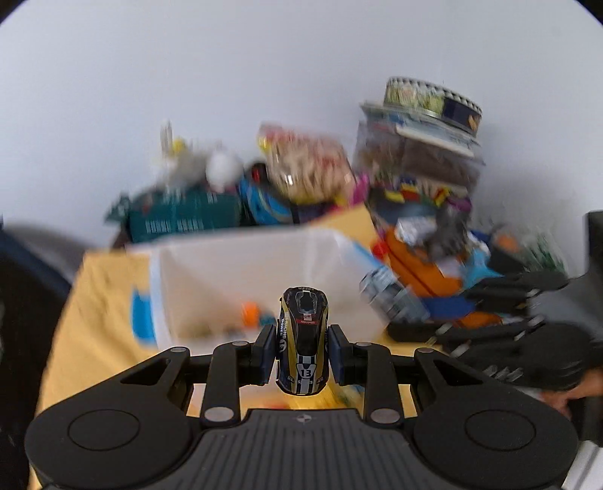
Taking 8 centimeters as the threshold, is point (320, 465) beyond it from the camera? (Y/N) N
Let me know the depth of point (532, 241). The depth is 40.5 centimeters.
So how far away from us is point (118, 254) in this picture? 42.9 centimeters, roughly.
